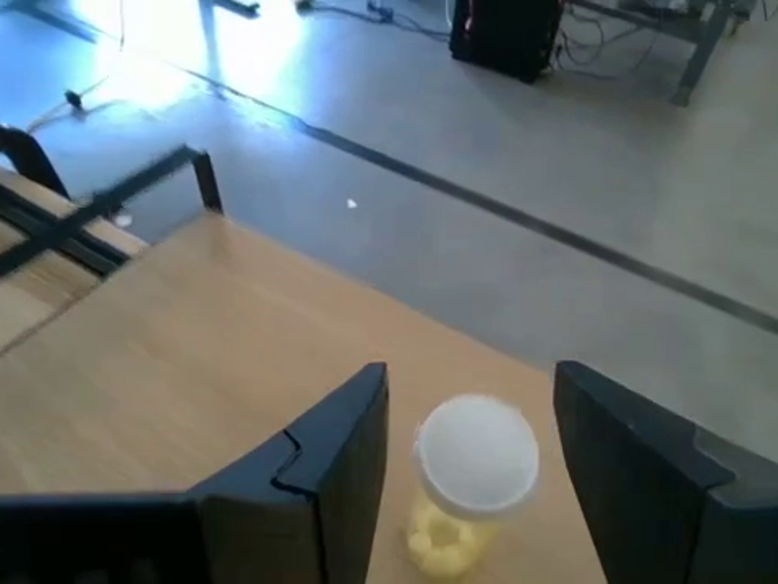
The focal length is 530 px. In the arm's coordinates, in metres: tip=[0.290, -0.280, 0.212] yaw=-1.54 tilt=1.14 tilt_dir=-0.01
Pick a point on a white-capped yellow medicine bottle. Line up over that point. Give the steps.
White-capped yellow medicine bottle: pixel (475, 451)
Spot straight below the gripper: (472, 410)
Error right in the image ≈ 0.000 m
Error up in the image ≈ -0.010 m
Image right, in the arm's axes = (cos(yaw), sin(yaw)) = (cos(-1.54), sin(-1.54)) = (0.031, -1.000)
Image up, in the arm's axes = (-sin(yaw), cos(yaw)) = (1.000, 0.031)
Move = error right · image right + error up · image up = 0.000 · (0.031, -1.000) + (-0.010) · (1.000, 0.031) = (-0.010, 0.000) m
Target = tip + move = (0.290, -0.280) + (-0.010, 0.000) = (0.280, -0.280) m
Length of the move = √((-0.010)² + 0.000²) = 0.010 m
Already lined up (within 0.02 m)? 0.010 < 0.02, so yes
